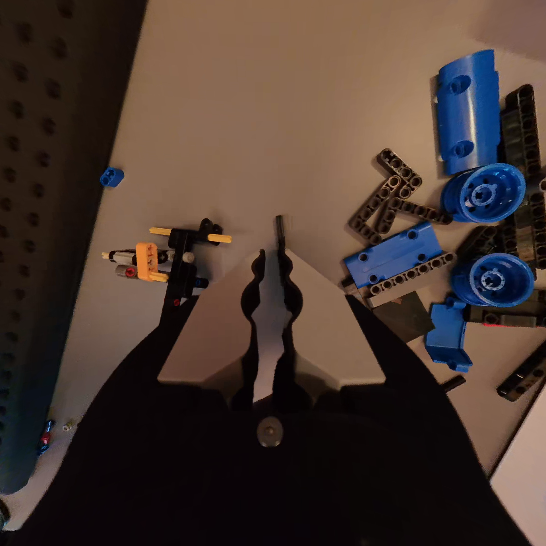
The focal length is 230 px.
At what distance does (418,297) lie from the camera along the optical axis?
0.517ft

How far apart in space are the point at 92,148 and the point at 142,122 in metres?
0.038

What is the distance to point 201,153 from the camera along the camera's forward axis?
0.522 ft

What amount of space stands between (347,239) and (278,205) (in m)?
0.054

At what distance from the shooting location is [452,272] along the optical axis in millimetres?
150

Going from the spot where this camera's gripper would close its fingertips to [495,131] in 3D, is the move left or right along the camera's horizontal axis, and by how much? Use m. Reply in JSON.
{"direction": "right", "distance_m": 0.122}

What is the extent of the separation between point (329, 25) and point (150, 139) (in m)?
0.132

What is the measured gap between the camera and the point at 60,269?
0.180 meters

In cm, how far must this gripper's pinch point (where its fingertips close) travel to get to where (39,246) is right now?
17.5

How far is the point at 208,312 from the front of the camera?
0.086m

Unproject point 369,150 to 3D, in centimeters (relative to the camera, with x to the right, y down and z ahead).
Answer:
(6.1, -7.7, 14.5)

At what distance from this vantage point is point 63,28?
133mm

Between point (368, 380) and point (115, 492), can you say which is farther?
point (368, 380)

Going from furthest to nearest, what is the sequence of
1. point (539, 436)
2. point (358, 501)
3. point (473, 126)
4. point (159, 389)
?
point (539, 436)
point (473, 126)
point (159, 389)
point (358, 501)

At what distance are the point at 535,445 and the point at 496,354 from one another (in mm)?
80

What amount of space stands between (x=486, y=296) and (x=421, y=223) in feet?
0.191

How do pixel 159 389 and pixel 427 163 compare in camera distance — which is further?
pixel 427 163

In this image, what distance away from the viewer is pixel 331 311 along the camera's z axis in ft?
0.285

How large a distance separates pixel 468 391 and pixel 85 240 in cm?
31.7

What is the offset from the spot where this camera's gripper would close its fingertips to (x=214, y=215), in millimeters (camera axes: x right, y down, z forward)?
(-44, -28, 16)

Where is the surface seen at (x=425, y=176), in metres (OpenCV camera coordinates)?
(0.096, -0.060, 0.144)

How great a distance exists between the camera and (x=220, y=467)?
0.145ft

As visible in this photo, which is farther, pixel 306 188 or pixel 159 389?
pixel 306 188

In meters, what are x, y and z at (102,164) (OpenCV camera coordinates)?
(-0.123, -0.078, 0.165)

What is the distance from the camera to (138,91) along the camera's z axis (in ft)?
0.507

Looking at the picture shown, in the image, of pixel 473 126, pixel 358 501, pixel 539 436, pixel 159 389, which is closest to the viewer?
pixel 358 501

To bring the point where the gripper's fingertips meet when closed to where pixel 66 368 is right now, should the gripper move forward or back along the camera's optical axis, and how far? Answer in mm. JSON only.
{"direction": "forward", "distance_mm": 69}
